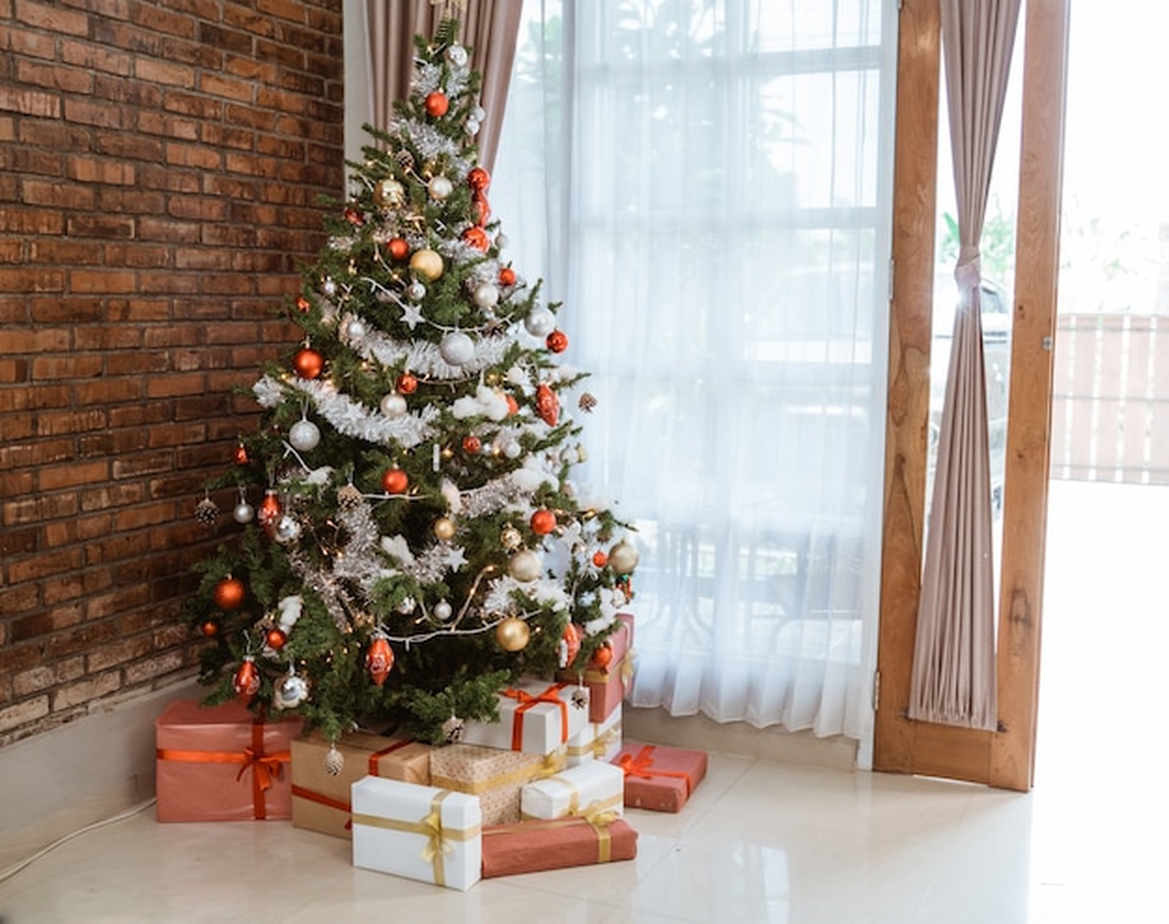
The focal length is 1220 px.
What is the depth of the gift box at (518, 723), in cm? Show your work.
Edges: (464, 725), (592, 731)
Physical size ≈ 30.9 cm
Size in pixels = √((592 − 464)² + (731 − 725)²) = 128 px
Depth = focal length × physical size ÷ size in pixels = 1220 × 30.9 ÷ 128 = 294.5 cm
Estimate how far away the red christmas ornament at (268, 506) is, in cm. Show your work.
Edges: (276, 492), (262, 526)
Physical size ≈ 8.7 cm
Size in pixels = √((276 − 262)² + (526 − 492)²) = 37 px
Depth = focal length × physical size ÷ size in pixels = 1220 × 8.7 ÷ 37 = 286.9 cm
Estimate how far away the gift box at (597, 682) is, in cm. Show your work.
Edges: (633, 617), (568, 685)
Physical size ≈ 24.5 cm
Size in pixels = √((633 − 568)² + (685 − 617)²) = 94 px
Depth = focal length × physical size ÷ size in pixels = 1220 × 24.5 ÷ 94 = 318.0 cm
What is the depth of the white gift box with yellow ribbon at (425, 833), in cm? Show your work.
Edges: (351, 833), (482, 833)
Physical size ≈ 28.8 cm
Size in pixels = 482 − 351 = 131 px
Depth = focal length × physical size ÷ size in pixels = 1220 × 28.8 ÷ 131 = 268.2 cm
